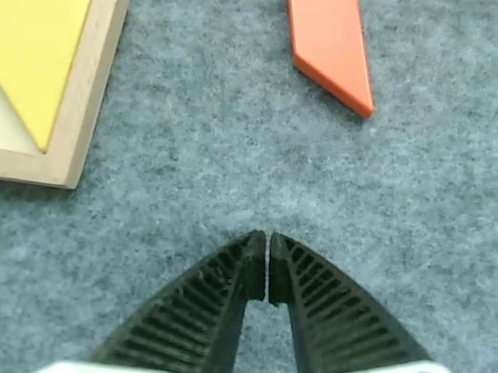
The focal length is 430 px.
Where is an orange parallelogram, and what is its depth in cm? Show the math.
Position in the image: (330, 53)
Endpoints: (292, 35), (361, 25)
Size in pixels = √((361 − 292)² + (35 − 25)²) = 70 px
Real size ≈ 2.5 cm
Depth = focal length × real size ÷ size in pixels = 430 × 2.5 ÷ 70 = 15.4 cm
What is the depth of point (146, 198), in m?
0.149
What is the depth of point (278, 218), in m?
0.145
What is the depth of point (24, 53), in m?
0.153
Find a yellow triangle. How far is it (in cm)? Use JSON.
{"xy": [31, 15], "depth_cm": 15.7}
